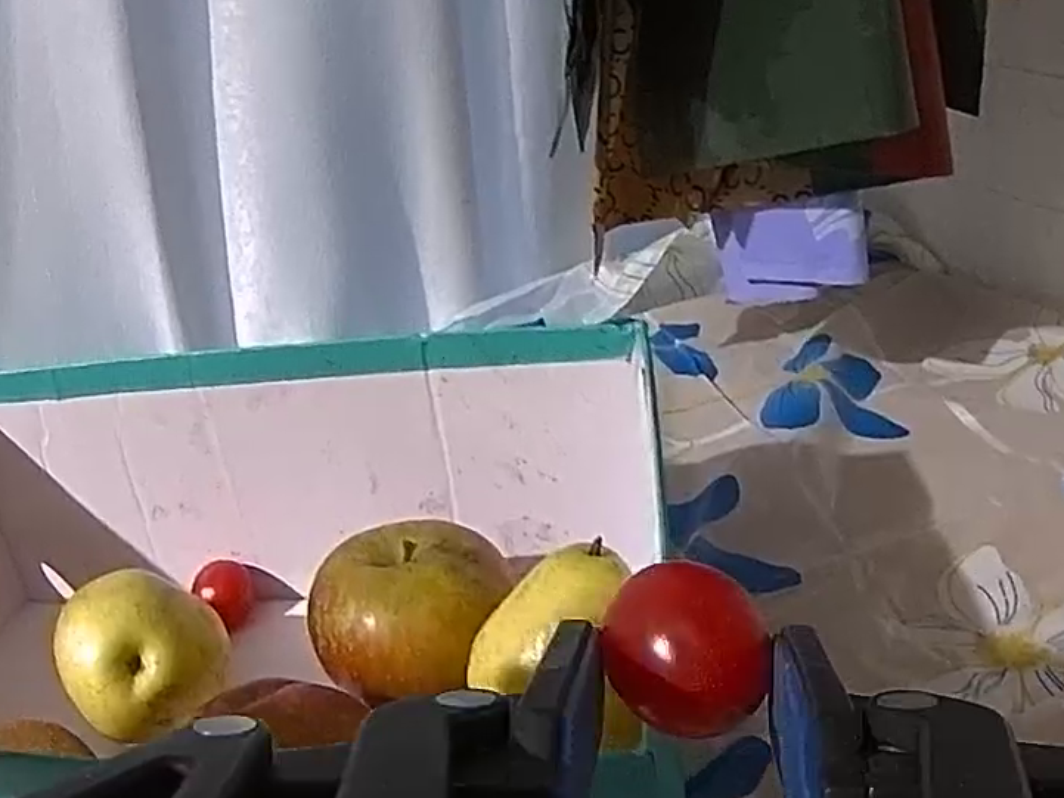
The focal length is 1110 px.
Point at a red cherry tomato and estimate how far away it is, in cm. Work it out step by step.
Pixel: (685, 649)
Endpoints: (628, 580), (745, 718)
Size in the image = sqrt((745 - 628)^2 + (718 - 580)^2) = 181 px
True size: about 2.4 cm
Depth = focal length * true size / size in the image = 1110 * 2.4 / 181 = 14.7 cm
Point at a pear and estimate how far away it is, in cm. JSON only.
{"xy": [571, 583], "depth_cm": 30.3}
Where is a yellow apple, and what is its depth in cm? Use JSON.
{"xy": [136, 643], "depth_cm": 31.7}
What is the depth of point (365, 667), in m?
0.322
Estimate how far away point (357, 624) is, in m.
0.323
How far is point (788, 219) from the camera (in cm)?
49.5
